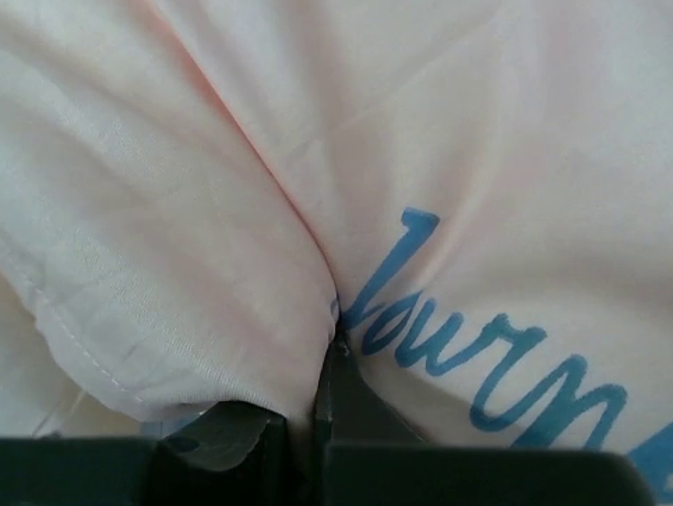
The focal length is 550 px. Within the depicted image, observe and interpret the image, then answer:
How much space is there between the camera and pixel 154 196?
0.132 metres

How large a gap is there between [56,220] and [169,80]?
0.152 ft

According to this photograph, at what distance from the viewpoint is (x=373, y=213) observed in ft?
0.442

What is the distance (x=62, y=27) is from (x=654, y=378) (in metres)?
0.169

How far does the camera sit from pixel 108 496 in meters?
0.031

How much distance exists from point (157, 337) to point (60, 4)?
0.322ft

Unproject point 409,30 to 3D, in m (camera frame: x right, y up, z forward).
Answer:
(0.018, 0.054, 0.134)

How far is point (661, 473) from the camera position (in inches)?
4.35

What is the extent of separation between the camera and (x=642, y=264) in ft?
0.369

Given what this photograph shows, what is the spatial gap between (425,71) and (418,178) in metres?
0.026

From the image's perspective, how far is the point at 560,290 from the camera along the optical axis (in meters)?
0.118

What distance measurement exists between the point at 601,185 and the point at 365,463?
0.342 feet

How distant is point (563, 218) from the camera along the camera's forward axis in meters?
0.119

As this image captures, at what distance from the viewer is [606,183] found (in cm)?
11.6

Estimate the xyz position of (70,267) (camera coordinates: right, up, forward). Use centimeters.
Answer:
(-6.3, -0.4, 12.9)

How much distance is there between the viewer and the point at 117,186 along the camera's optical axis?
0.435 ft

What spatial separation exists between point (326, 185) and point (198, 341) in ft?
0.162

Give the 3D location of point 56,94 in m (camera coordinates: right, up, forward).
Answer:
(-0.073, 0.041, 0.143)
